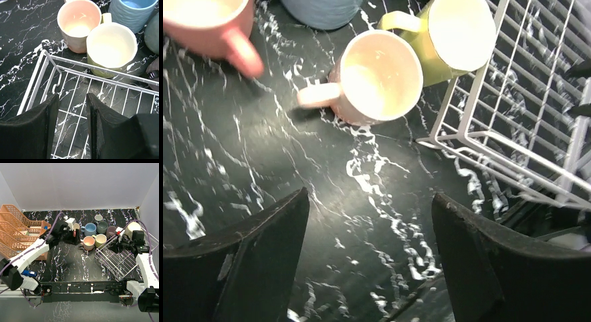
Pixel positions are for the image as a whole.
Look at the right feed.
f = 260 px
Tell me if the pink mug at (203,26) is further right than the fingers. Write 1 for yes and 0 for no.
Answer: 0
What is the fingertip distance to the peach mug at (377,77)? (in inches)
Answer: 7.4 inches
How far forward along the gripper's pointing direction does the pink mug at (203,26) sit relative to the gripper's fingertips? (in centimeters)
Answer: 11.4 centimeters
